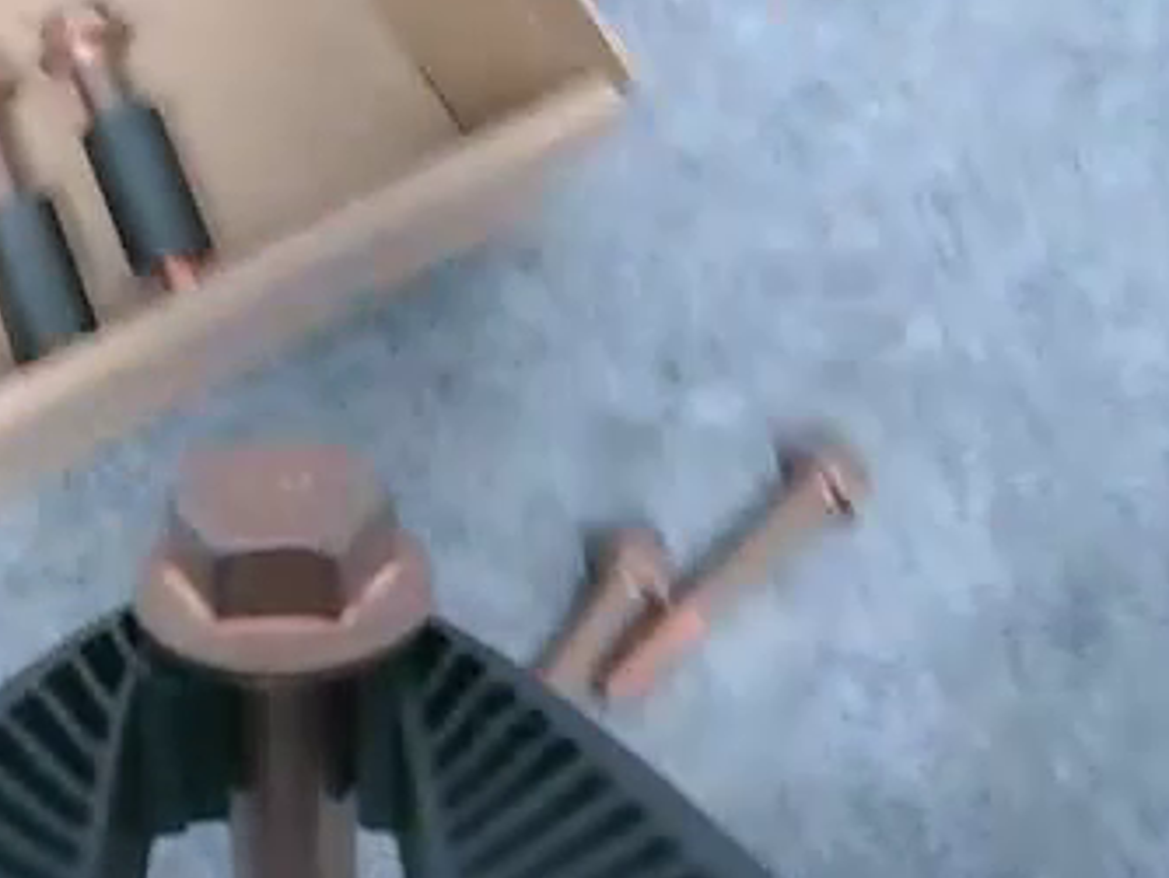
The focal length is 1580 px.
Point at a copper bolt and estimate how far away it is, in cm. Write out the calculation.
Location: (820, 480)
Endpoints: (613, 658), (851, 456)
Size in the image = √((851 − 613)² + (658 − 456)²) = 312 px
True size ≈ 6.7 cm
Distance = focal length × true size ÷ size in the image = 1580 × 6.7 ÷ 312 = 33.9 cm
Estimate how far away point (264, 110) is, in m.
0.350
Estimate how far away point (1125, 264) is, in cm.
38.1
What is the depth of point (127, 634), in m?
0.120
